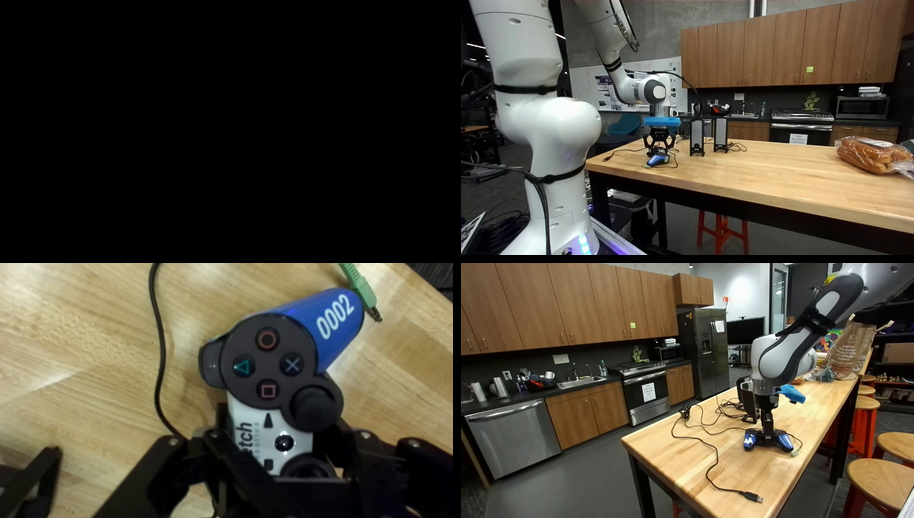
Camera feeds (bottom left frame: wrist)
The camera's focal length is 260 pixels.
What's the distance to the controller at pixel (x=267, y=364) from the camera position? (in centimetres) 12.2 centimetres.
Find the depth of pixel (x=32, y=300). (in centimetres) 15.2 centimetres.
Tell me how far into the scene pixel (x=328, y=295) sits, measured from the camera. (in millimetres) 138 millimetres.
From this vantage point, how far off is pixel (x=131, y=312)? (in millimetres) 158 millimetres.
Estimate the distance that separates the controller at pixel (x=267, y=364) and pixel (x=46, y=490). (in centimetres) 17.7 centimetres.
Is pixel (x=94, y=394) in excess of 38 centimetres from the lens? Nope.
